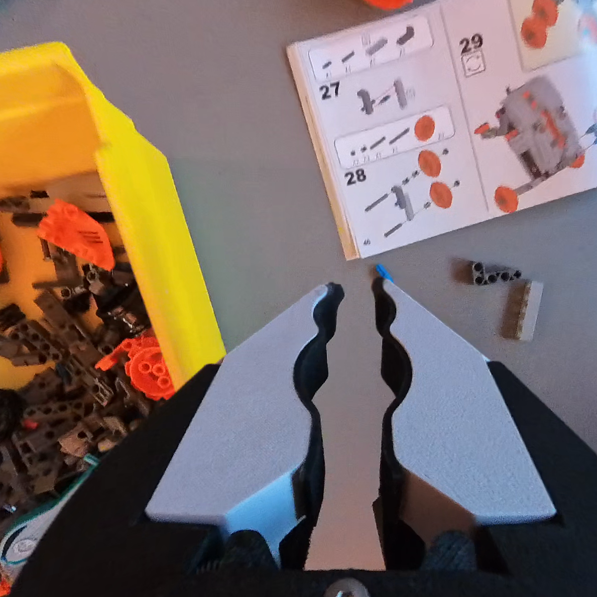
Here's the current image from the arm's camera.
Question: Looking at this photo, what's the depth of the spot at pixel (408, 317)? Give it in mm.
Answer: roughly 108 mm

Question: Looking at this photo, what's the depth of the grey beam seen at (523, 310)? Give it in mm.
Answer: roughly 237 mm

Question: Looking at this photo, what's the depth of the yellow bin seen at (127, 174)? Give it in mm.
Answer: roughly 175 mm

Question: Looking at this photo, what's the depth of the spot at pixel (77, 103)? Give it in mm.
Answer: roughly 184 mm

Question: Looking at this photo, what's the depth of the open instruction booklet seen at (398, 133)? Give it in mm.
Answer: roughly 239 mm

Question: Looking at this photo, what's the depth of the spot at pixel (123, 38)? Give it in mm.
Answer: roughly 254 mm

